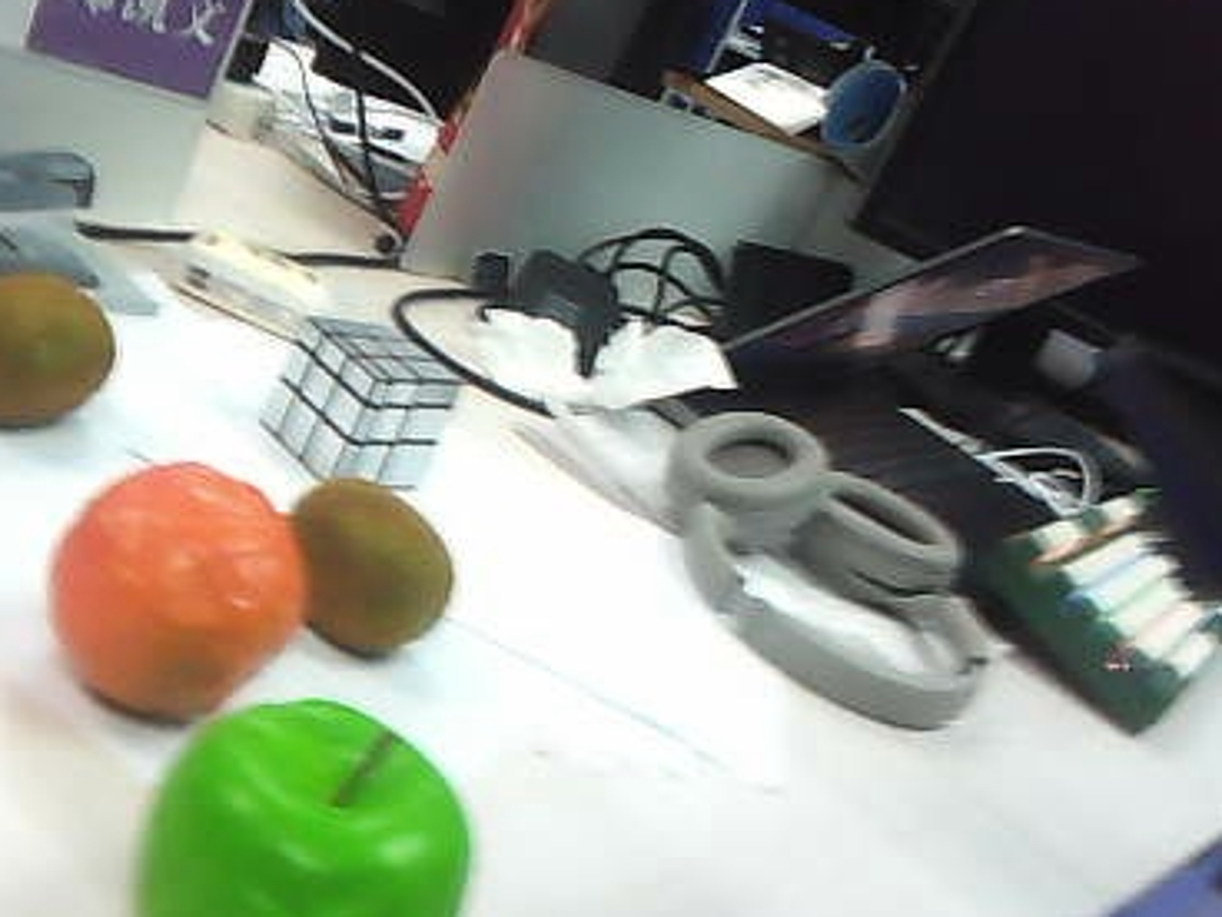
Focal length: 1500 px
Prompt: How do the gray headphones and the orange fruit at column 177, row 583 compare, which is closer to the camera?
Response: The orange fruit

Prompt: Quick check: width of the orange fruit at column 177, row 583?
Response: 75 mm

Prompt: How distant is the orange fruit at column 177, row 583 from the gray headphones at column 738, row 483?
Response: 425 mm

